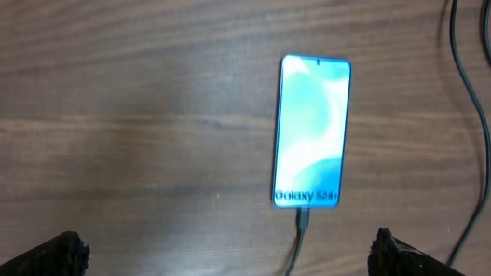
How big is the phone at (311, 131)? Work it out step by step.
Real span ~ 15.8 cm
Endpoints: (306, 207), (317, 56)
Span in pixels = sqrt((317 - 306)**2 + (207 - 56)**2) = 151 px
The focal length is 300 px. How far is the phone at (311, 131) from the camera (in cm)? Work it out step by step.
Distance = focal length * real span / span in pixels = 300 * 15.8 / 151 = 31.4 cm
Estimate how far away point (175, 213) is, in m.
0.312
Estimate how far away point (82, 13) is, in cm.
27.7
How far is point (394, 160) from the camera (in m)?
0.345
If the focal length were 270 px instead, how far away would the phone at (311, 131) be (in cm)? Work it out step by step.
Distance = focal length * real span / span in pixels = 270 * 15.8 / 151 = 28.3 cm
